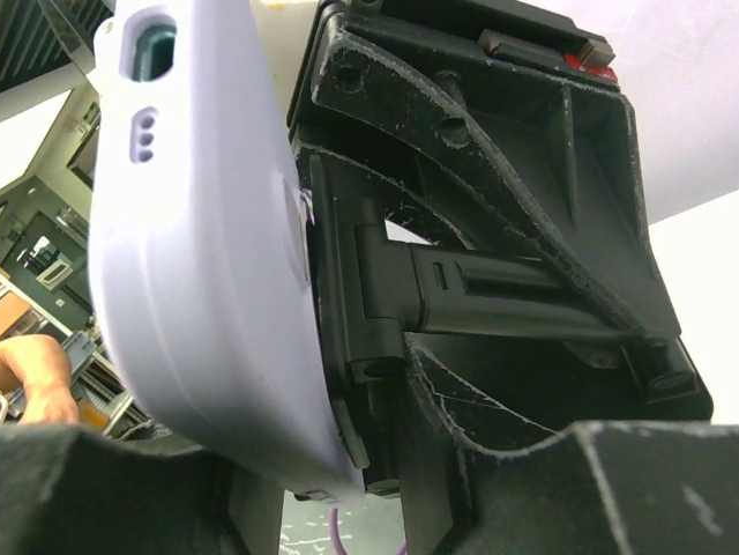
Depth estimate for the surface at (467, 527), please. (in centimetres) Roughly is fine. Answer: About 6 cm from the camera.
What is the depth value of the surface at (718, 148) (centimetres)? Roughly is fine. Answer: Roughly 57 cm from the viewpoint.
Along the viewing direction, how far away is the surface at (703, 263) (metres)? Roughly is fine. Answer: The surface at (703, 263) sits about 0.49 m away.
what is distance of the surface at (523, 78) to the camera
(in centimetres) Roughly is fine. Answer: It's roughly 15 cm from the lens.
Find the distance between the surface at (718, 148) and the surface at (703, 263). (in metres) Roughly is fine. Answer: 0.16 m or so.
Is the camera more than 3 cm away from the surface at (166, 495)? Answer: Yep.
